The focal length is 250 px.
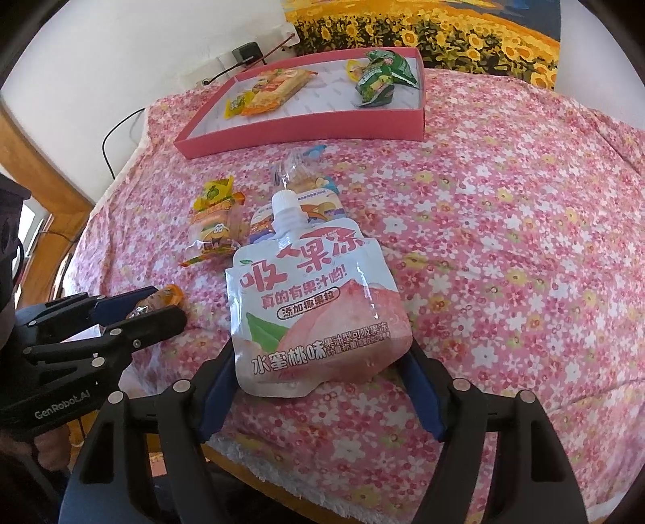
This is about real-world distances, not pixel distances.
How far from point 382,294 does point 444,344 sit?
0.047m

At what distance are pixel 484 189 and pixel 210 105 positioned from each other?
0.355 meters

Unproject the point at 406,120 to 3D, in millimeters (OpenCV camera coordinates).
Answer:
(63, -113, 156)

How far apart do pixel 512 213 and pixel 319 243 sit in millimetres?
128

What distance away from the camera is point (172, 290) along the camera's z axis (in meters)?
0.146

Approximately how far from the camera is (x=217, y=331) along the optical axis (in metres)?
0.126

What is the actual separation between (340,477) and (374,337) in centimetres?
6.8

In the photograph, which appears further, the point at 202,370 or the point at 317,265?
the point at 317,265

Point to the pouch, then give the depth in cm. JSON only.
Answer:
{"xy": [315, 306], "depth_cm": 9.5}

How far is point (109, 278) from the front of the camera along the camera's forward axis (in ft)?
0.584

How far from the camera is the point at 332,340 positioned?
3.44 inches

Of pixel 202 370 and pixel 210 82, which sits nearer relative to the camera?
pixel 202 370

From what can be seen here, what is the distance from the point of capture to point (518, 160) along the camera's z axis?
0.460 ft

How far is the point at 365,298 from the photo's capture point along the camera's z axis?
3.68 inches

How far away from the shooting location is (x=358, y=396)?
98 millimetres

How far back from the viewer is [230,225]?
0.152 m

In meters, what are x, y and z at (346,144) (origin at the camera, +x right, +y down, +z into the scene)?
(0.019, -0.106, 0.188)
